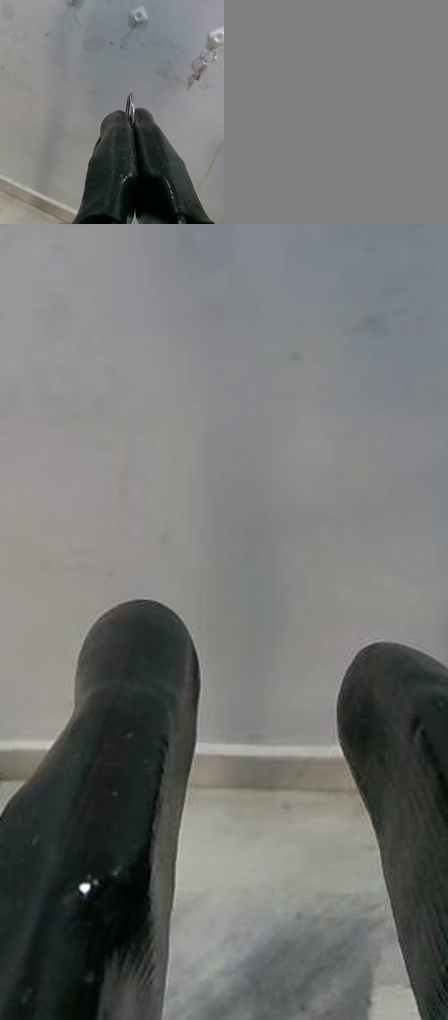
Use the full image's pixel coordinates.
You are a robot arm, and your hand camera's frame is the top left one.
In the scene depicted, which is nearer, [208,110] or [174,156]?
[174,156]

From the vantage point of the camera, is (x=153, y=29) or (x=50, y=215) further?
(x=50, y=215)

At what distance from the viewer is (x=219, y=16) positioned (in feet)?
1.697

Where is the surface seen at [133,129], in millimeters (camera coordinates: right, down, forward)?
(9, 7, 77)

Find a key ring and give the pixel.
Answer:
(130, 105)

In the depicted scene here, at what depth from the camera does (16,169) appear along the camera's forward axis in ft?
2.920

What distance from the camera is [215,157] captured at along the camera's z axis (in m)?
0.635

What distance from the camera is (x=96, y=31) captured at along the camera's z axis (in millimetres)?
615

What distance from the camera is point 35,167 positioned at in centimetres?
85.9

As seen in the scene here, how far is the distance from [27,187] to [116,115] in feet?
3.234

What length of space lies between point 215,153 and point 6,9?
3.089ft

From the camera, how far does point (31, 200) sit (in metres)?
0.907

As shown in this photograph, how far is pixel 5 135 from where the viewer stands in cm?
85.3

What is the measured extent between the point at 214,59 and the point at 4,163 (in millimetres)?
973

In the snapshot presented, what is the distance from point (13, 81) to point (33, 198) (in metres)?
0.557

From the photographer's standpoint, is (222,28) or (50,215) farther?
(50,215)

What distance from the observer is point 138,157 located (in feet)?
0.208

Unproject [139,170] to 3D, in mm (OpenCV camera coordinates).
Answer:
(9, 19, 61)
